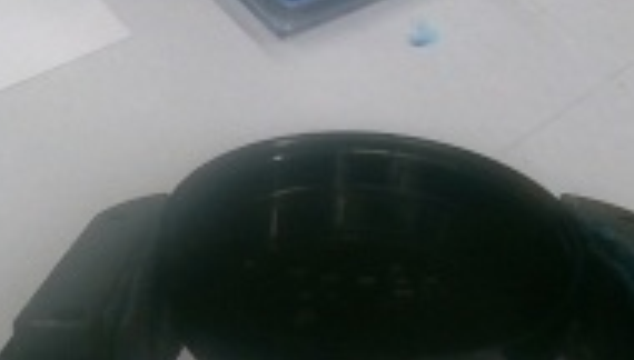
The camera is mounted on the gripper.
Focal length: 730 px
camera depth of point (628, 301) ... 0.08 m
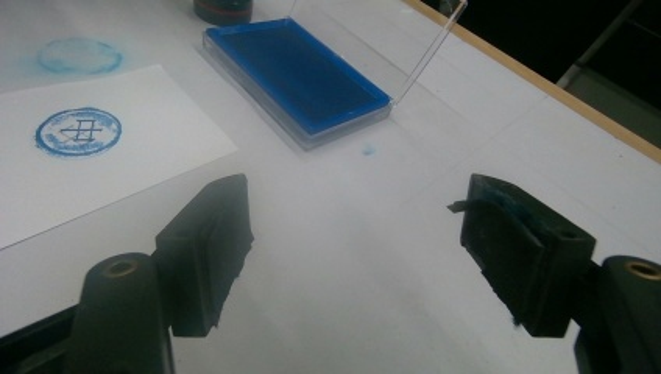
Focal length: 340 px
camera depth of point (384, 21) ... 0.40 m
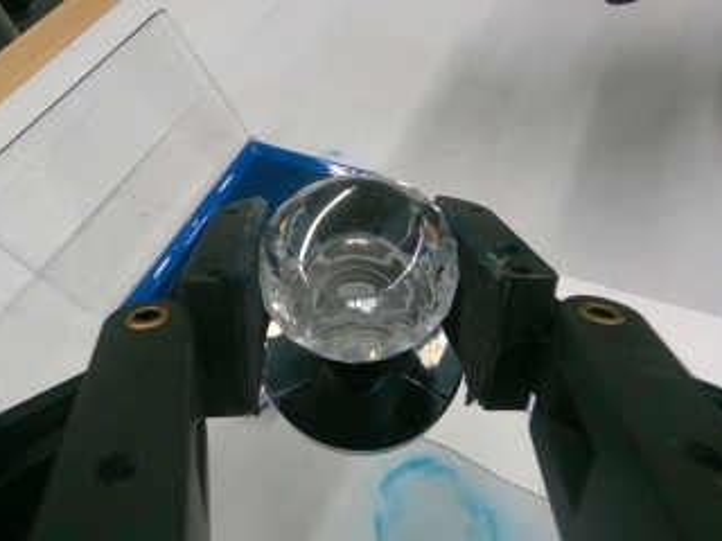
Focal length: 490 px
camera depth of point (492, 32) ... 0.36 m
